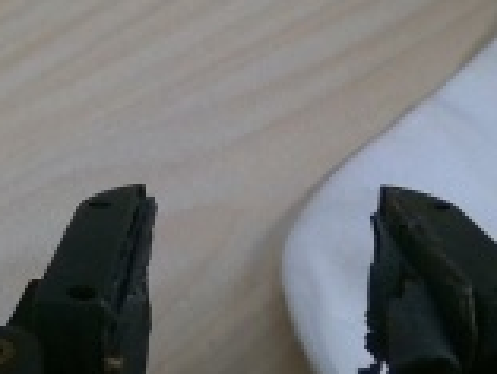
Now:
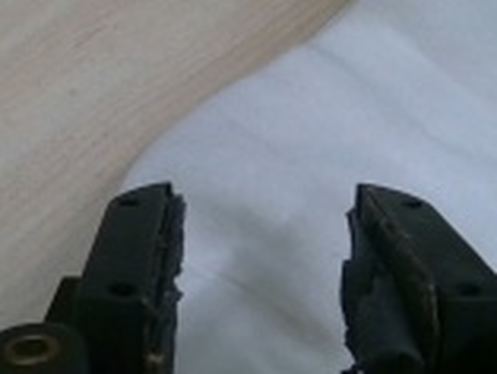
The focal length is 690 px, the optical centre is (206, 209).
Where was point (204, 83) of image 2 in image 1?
out of view
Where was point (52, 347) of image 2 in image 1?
on the gripper
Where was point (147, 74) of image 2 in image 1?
out of view
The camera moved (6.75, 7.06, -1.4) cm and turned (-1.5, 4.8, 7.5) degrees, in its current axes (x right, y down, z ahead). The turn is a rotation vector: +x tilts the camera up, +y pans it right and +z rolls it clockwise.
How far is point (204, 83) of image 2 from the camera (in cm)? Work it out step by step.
In image 1: out of view, so can't triangulate
Depth ≈ 16.1 cm
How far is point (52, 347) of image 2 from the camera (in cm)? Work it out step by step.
In image 1: it moves with the camera, so can't triangulate
Depth ≈ 7.0 cm
